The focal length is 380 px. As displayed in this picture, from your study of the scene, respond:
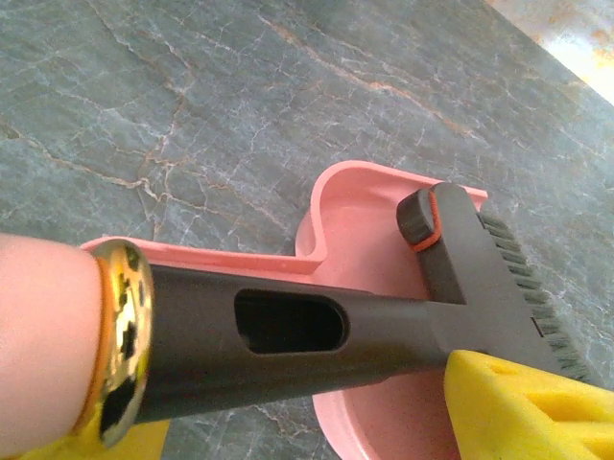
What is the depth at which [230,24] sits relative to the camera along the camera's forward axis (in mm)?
251

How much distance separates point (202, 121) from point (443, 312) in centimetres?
15.5

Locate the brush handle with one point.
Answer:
[288,332]

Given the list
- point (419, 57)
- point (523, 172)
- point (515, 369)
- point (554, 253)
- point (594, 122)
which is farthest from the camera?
point (594, 122)

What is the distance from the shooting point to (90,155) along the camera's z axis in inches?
6.60

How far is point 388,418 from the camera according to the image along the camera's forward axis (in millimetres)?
147

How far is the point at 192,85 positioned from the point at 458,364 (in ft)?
0.636

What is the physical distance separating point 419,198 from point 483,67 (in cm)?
25.8

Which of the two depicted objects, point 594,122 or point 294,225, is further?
point 594,122

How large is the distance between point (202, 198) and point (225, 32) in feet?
0.441

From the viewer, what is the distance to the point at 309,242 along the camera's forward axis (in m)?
0.152

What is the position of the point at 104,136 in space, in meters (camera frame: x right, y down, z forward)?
(-0.097, -0.042, 0.175)

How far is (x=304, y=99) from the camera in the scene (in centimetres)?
23.7

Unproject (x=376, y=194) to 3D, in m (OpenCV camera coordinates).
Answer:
(0.034, -0.017, 0.197)

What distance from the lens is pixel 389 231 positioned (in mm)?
200

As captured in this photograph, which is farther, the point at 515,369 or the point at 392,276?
the point at 392,276

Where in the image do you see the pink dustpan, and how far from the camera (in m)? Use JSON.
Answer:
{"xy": [355, 216], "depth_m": 0.196}

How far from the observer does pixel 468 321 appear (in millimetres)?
116

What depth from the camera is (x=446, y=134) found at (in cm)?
26.8
